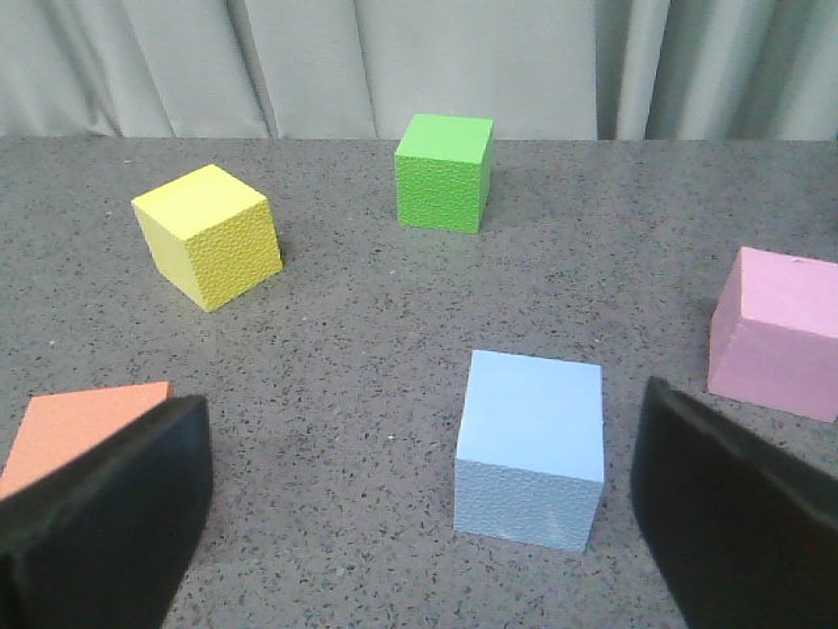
For the smooth block at (530, 471) and the yellow cube at (207, 226) to be equally far from the camera by moving only the yellow cube at (207, 226), should the yellow cube at (207, 226) go toward the camera or away from the camera?
Answer: toward the camera
Would pushing the yellow cube at (207, 226) away from the smooth block at (530, 471) send it rightward in this image?
Answer: no
Does a tool sliding straight from the yellow cube at (207, 226) to the smooth block at (530, 471) move toward the image's left edge?
Answer: no
Treating the image as a 2D array with row 0 at the bottom, is the yellow cube at (207, 226) in a lower-numbered row than the smooth block at (530, 471)?
Answer: no
